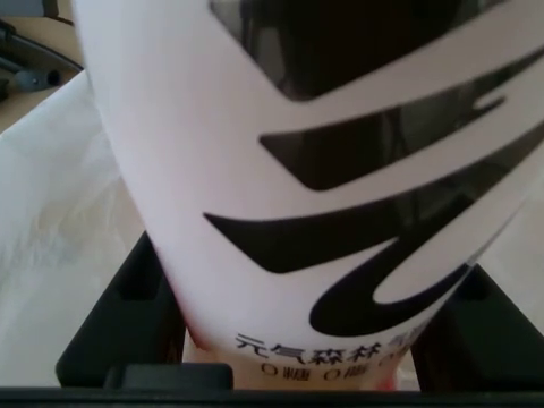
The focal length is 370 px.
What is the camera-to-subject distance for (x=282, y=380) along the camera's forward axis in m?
0.076

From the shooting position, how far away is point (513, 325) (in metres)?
0.074

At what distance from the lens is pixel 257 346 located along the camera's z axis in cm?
7.1

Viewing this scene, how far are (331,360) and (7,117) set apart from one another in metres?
0.395

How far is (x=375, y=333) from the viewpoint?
6.8 centimetres

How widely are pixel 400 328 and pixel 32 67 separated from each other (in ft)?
1.537

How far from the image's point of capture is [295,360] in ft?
0.235

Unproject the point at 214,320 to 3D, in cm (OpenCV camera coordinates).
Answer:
(-1.1, 2.2, 7.0)

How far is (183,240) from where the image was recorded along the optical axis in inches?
2.38

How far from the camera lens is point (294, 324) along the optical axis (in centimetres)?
6.5

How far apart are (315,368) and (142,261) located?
0.048 meters

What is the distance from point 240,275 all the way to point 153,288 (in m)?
0.034

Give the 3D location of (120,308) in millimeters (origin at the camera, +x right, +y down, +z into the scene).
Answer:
(-32, 22, 76)

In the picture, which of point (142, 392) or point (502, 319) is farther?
point (502, 319)

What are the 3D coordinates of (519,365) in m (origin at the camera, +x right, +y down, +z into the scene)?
(0.044, 0.029, 0.066)

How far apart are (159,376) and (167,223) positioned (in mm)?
25

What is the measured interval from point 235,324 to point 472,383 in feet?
0.147

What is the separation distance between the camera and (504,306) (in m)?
0.079

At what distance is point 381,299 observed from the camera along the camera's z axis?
6.2 cm
